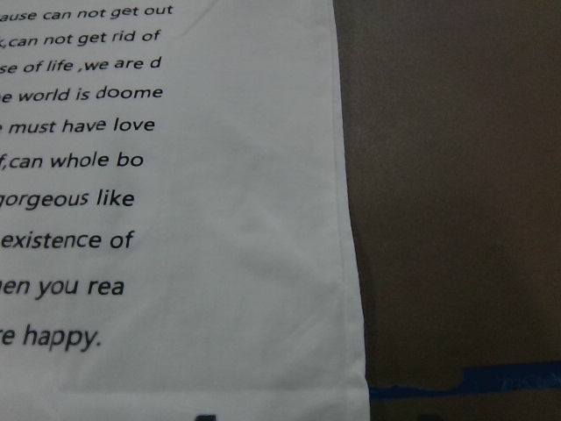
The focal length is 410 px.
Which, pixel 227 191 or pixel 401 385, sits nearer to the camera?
pixel 401 385

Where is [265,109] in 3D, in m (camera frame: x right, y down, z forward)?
(-0.009, -0.054, 0.220)

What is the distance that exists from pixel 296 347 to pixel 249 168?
8.9cm

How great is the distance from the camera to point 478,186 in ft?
0.641

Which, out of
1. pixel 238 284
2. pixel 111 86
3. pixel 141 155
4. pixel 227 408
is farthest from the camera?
pixel 111 86

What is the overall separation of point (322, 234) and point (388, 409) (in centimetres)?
7.6

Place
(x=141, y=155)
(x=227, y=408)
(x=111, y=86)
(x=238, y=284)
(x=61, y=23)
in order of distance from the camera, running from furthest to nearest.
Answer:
(x=61, y=23) > (x=111, y=86) > (x=141, y=155) > (x=238, y=284) > (x=227, y=408)

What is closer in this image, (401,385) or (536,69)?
(401,385)

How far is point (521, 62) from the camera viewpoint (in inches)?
8.86

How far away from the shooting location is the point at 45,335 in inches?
6.98

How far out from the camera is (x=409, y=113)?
8.48 inches

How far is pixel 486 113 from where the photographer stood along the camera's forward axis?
21.2 cm

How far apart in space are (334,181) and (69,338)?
0.139 metres

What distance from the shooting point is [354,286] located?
17.8 centimetres

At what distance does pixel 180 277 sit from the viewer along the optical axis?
184 mm

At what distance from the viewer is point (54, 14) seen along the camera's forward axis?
0.858ft

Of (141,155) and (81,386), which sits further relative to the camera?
(141,155)

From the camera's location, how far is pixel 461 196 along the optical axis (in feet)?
0.635

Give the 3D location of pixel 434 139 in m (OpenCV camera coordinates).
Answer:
(0.078, -0.035, 0.208)

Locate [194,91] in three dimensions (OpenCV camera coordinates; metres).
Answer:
(-0.049, -0.066, 0.229)

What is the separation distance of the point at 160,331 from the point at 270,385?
5.2 cm

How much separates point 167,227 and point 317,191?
0.074 meters

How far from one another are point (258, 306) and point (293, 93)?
0.117 m
